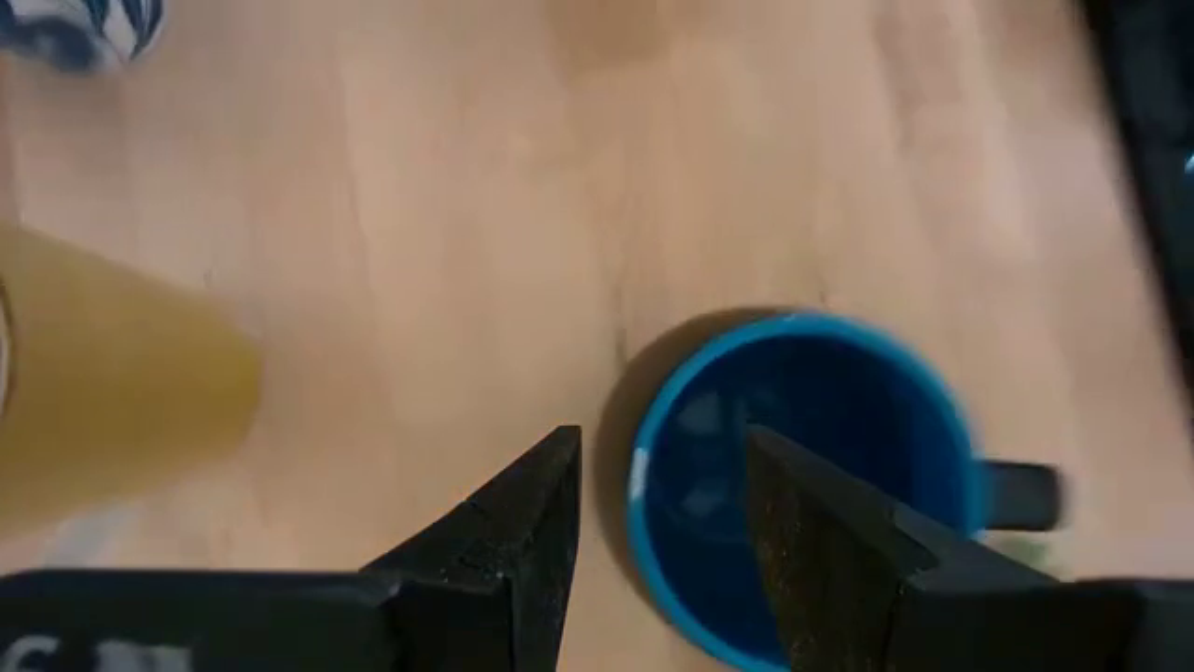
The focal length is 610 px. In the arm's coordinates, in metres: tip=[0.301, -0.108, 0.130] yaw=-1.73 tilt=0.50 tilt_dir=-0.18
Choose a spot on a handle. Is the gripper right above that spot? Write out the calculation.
Handle: pixel (1017, 495)
Where the gripper would land: (624, 438)
Offset right in the picture ≈ 0.169 m
Offset up in the picture ≈ -0.026 m
Picture right, in the arm's axes = (cos(yaw), sin(yaw)) = (cos(-1.73), sin(-1.73)) = (-0.159, -0.987)
Picture up, in the arm's axes = (-sin(yaw), cos(yaw)) = (0.987, -0.159)
Move = offset right · picture right + offset up · picture up = 0.169 · (-0.159, -0.987) + (-0.026) · (0.987, -0.159) = (-0.053, -0.163) m
Goal = tip + move = (0.301, -0.108) + (-0.053, -0.163) = (0.248, -0.271) m
Length of the move = √((-0.053)² + (-0.163)²) = 0.171 m
Lined up (within 0.02 m)? 0.171 ≥ 0.02, so no
